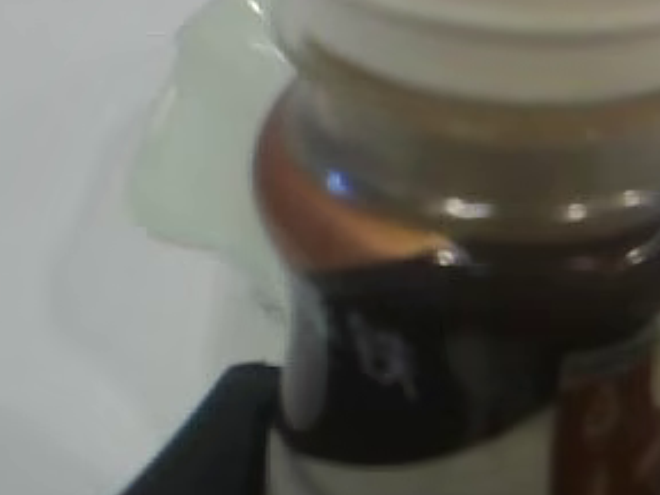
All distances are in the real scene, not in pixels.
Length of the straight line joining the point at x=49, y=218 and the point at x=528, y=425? 23.7 cm
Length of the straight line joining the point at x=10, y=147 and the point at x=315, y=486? 25.4 cm
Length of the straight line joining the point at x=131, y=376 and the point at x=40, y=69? 13.5 cm
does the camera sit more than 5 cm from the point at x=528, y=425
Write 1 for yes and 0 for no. 1
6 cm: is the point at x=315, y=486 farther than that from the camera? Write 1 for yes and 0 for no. 1
